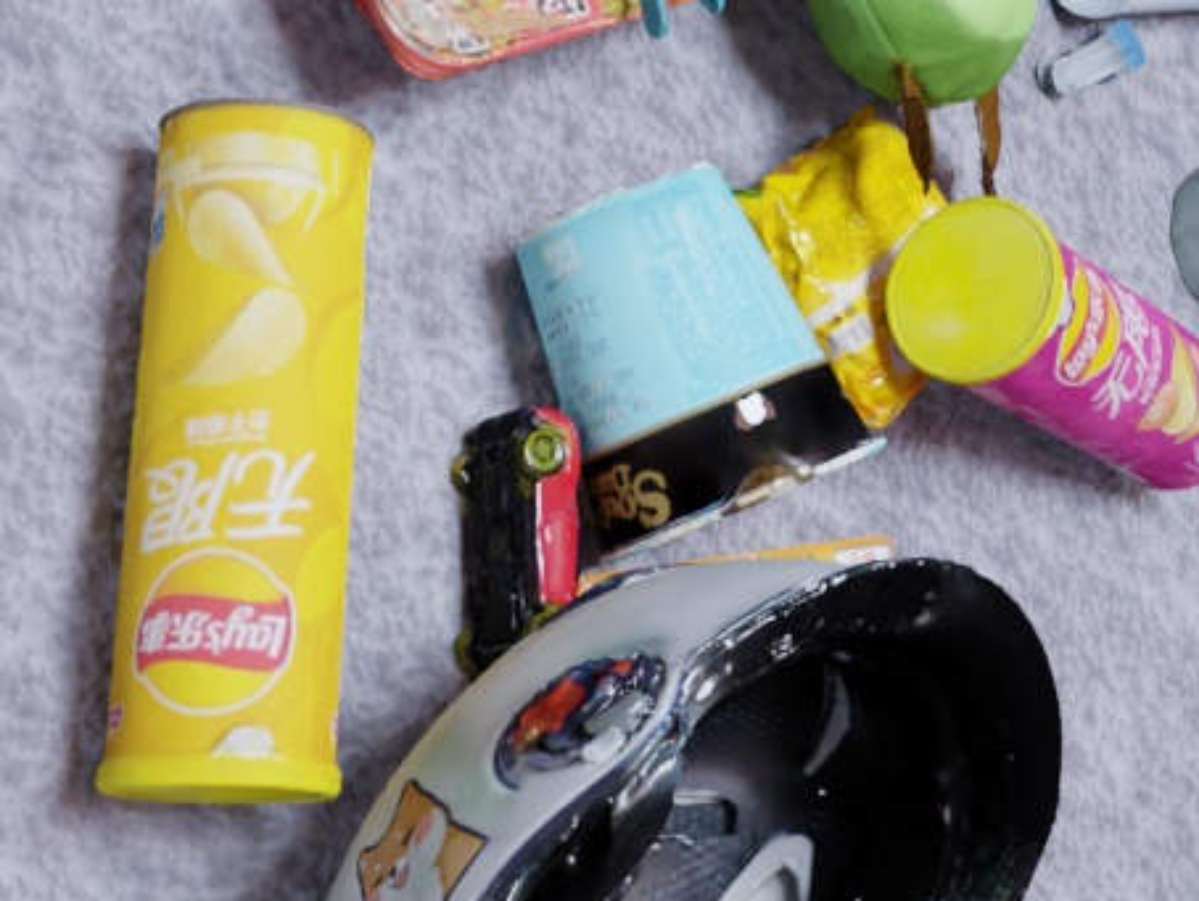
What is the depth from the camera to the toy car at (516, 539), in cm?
82.8
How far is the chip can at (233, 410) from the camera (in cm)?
75.5
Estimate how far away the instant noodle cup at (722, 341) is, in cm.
86.4
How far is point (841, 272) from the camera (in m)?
0.93
